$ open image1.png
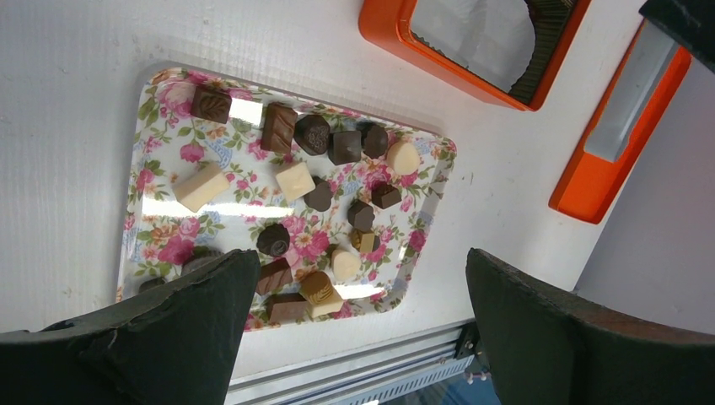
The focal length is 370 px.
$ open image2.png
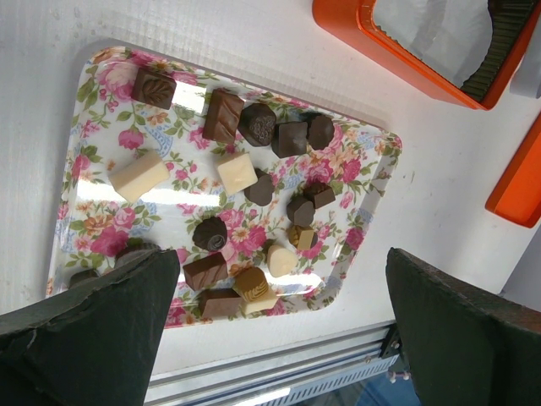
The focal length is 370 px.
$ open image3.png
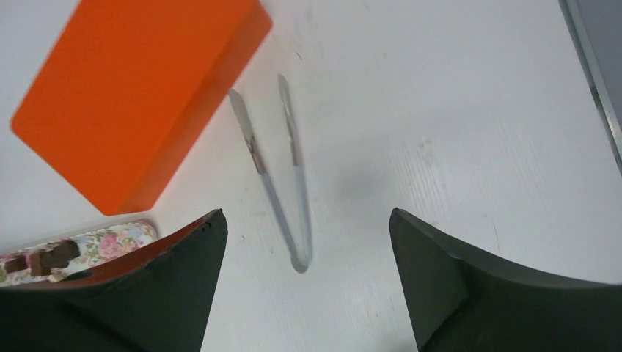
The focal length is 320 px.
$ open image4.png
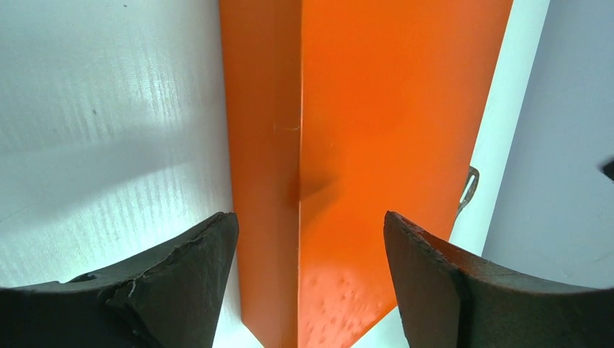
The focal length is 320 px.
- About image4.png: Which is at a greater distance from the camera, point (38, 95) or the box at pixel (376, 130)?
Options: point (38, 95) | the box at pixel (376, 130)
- the box at pixel (376, 130)
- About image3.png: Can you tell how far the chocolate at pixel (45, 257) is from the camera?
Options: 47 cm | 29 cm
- 47 cm
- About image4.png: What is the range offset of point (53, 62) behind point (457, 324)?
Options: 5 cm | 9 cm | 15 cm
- 5 cm
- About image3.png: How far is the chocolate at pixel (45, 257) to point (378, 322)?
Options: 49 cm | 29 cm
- 49 cm
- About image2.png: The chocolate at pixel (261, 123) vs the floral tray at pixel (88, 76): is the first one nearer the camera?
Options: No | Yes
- No
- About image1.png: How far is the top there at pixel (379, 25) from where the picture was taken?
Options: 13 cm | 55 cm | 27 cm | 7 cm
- 27 cm
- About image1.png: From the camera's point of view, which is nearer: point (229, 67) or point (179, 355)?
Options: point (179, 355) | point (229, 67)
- point (179, 355)
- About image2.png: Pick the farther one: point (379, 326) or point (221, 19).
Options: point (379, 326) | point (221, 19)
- point (379, 326)
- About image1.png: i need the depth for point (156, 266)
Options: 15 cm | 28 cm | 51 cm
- 28 cm
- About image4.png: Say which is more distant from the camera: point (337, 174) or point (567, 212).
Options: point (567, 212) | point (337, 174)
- point (567, 212)
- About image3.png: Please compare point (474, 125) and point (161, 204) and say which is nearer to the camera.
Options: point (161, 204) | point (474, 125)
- point (474, 125)
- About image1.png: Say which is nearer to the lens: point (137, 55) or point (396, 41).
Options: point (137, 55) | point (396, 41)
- point (137, 55)
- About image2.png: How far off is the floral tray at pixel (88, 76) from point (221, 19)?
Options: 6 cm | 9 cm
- 9 cm
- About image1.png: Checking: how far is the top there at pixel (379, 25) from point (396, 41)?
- 2 cm
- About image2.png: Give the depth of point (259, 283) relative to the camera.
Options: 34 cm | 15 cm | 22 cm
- 34 cm
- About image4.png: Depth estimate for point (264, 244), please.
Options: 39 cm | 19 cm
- 19 cm
